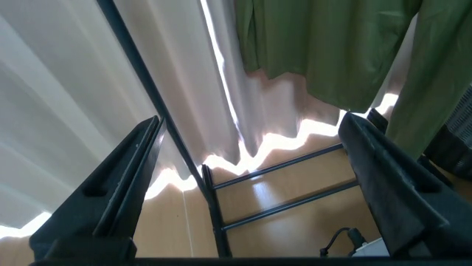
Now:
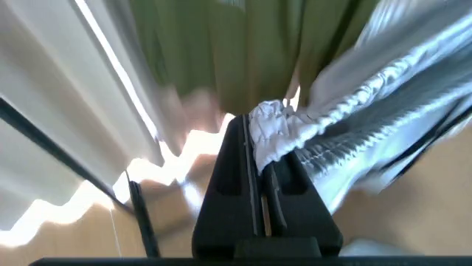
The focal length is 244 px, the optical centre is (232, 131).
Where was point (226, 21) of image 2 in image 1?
out of view
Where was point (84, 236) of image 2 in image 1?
[158, 216]
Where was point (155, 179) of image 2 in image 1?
[227, 169]
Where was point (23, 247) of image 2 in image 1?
hidden
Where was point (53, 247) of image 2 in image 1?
hidden
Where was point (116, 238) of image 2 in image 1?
[188, 221]
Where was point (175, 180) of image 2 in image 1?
[246, 171]
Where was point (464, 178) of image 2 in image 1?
out of view
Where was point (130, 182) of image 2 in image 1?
[203, 170]
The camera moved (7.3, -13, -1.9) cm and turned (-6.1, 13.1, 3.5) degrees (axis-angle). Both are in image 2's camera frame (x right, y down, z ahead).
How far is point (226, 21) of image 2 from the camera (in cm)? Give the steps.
In image 1: out of view, so can't triangulate
Estimated depth ~ 39.2 cm
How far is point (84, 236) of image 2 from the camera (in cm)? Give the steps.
In image 1: (158, 216)
Lens distortion: small
Without the rotation = (158, 216) rotated by (6.1, -13.1, -3.5) degrees = (100, 201)
Disparity in y = 201 - 236 = -35 px
Pixels from centre = 201 - 131 = 70 px
Depth = (focal length * move down - pixels from centre * move ahead) / disparity = (244 * (-13) - 70 * (-1.9)) / (-35) = (-3172 - (-133)) / (-35) = -3039 / (-35) = 86.8 cm
